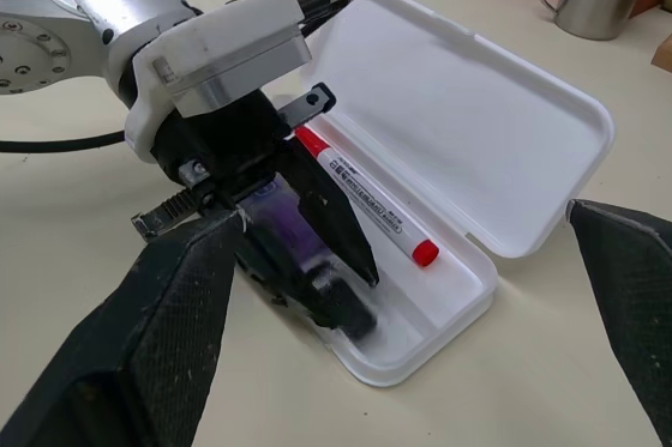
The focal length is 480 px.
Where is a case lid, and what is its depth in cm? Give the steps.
Location: (495, 142)
Endpoints: (405, 186), (492, 43)
Size in the image = √((492 - 405)² + (186 - 43)²) = 167 px
Actual size ≈ 9.1 cm
Depth = focal length · actual size / size in the image = 480 · 9.1 / 167 = 26.2 cm
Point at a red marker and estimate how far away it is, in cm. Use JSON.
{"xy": [361, 189], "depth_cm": 27.4}
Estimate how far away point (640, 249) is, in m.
0.08
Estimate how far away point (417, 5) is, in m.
0.27
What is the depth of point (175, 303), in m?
0.07
